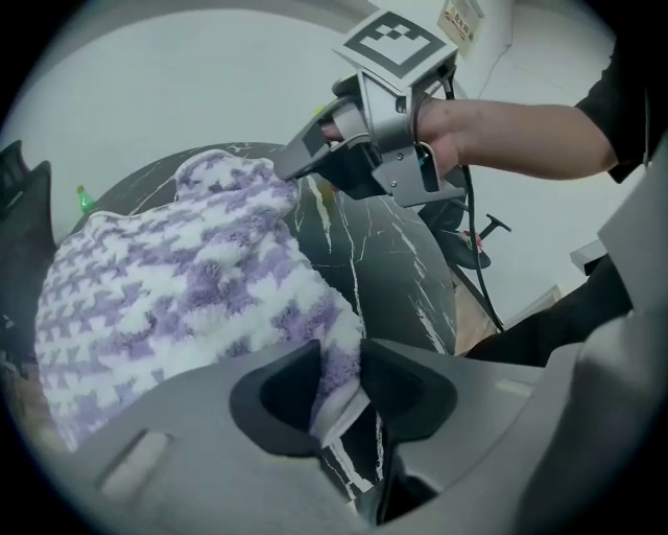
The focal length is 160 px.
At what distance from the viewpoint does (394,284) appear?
0.190m

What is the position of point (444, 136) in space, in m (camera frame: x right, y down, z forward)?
(0.090, -0.106, 0.095)

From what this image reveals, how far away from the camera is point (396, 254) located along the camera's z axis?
23.0cm

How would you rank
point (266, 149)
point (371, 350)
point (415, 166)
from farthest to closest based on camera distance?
1. point (266, 149)
2. point (415, 166)
3. point (371, 350)

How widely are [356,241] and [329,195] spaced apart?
13.0cm

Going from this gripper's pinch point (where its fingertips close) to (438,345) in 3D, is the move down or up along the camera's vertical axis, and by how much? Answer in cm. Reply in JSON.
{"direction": "down", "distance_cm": 3.9}

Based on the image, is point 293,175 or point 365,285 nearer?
point 293,175

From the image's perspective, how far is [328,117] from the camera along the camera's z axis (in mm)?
101

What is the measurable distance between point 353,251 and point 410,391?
0.171 meters

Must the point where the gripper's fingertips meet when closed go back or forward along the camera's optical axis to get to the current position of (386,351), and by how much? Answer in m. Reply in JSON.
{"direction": "back", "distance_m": 0.033}

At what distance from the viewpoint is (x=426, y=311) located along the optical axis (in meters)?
0.174

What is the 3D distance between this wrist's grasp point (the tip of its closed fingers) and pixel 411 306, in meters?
0.104

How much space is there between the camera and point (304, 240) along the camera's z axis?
0.644 ft

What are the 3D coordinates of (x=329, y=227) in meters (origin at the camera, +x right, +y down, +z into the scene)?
(-0.010, -0.053, 0.227)

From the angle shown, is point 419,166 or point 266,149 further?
point 266,149

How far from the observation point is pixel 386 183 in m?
0.127

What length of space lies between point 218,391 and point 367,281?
0.539 feet

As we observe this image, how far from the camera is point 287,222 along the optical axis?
8.25 inches

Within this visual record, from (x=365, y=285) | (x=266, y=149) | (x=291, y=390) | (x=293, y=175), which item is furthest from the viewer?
(x=266, y=149)

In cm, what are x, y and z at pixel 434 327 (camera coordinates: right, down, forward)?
(11.7, 7.6, 16.2)

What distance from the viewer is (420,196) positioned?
0.120m

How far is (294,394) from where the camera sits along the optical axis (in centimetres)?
6.5

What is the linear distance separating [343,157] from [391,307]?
0.162 metres

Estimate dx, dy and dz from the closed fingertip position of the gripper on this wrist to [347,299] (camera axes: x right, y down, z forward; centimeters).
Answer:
(0.3, -1.7, 4.9)

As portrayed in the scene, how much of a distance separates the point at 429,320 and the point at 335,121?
22.4 centimetres

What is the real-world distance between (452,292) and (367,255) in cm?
15.0

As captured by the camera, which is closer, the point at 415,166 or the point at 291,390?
the point at 291,390
